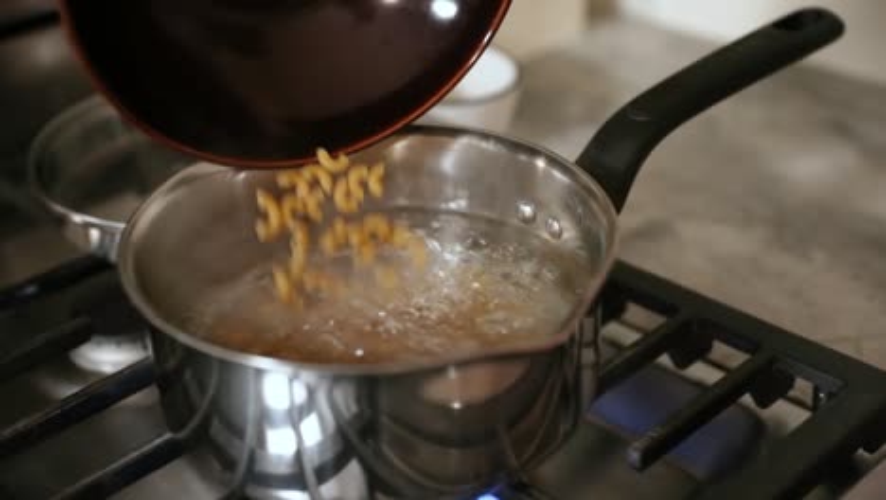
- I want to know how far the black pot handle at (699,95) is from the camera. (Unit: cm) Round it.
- 75cm.
